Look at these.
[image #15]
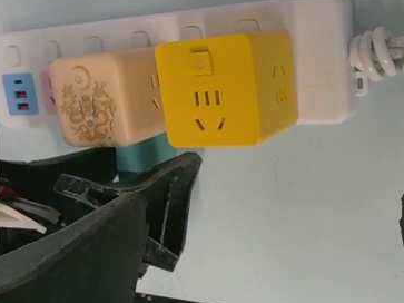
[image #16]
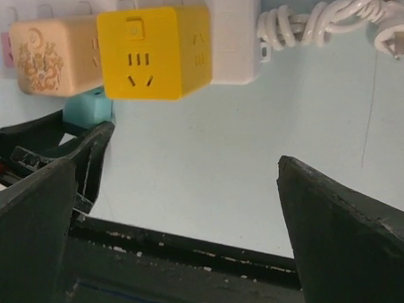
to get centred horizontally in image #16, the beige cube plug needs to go right.
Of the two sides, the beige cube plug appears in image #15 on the left.
